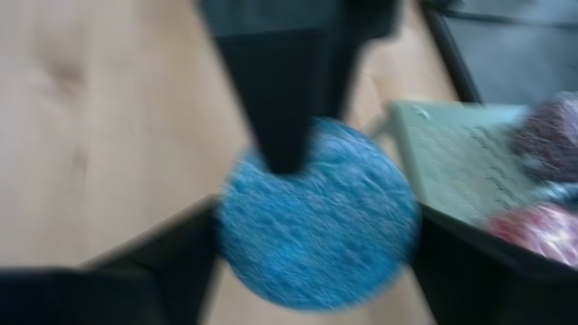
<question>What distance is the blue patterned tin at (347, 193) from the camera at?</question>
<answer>8 centimeters</answer>
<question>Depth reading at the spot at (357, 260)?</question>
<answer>9 centimeters</answer>
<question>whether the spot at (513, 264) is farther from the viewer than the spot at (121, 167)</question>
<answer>no</answer>
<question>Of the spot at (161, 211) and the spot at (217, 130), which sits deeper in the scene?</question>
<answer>the spot at (217, 130)</answer>
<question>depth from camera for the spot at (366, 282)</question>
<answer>9 centimeters</answer>
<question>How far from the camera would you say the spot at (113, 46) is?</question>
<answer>30 centimeters</answer>
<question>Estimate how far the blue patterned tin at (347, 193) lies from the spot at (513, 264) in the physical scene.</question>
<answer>4 centimeters</answer>
